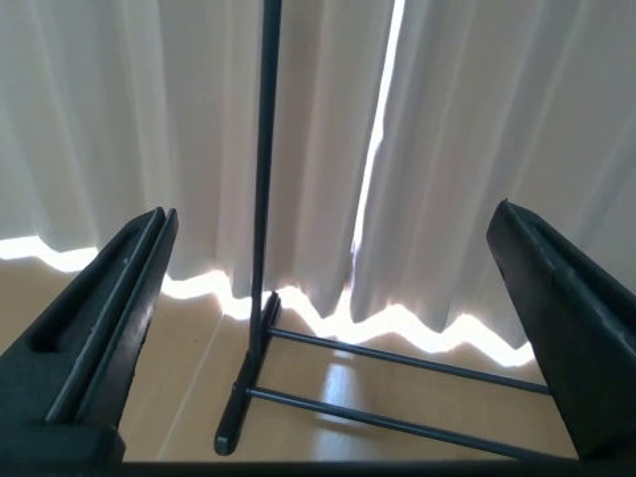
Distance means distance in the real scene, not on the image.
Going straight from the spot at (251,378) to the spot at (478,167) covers 0.613 metres.
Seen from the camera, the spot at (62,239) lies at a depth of 1.156 metres.
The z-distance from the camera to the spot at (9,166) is 1.047 metres.
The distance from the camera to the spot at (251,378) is 0.891 metres.
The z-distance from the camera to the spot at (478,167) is 0.809 metres.
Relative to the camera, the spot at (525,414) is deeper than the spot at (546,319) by 0.750 metres.
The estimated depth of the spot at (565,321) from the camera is 0.158 metres.
